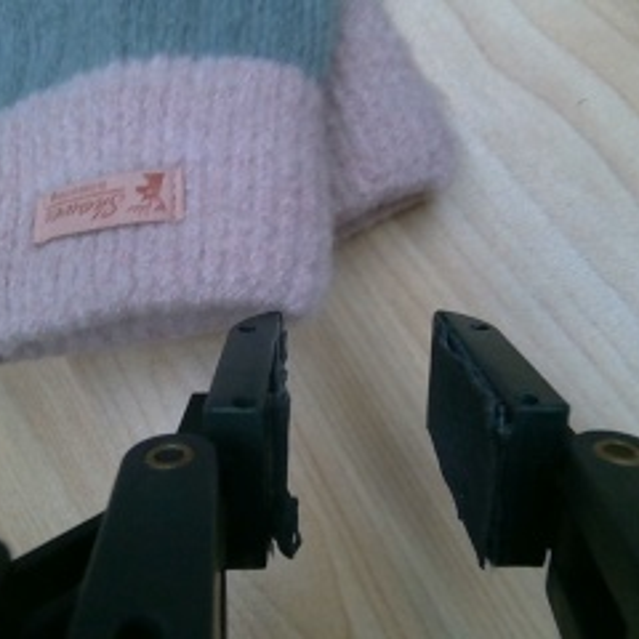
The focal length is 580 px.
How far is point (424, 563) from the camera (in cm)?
13.1
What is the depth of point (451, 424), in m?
0.087
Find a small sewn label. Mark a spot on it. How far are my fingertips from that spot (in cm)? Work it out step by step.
Where the fingertips would meet: at (353, 363), depth ≈ 11.2 cm
Small sewn label: at (126, 198), depth ≈ 10.6 cm
Forward = object depth - fingertip depth = 10.6 - 11.2 = -0.6 cm
Right of the fingertips ≈ -4.2 cm
Down from the fingertips ≈ -3.1 cm
Distance = √(forward² + right² + down²) = √((-0.6)² + (-4.2)² + (-3.1)²) = 5.3 cm
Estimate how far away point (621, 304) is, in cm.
13.4
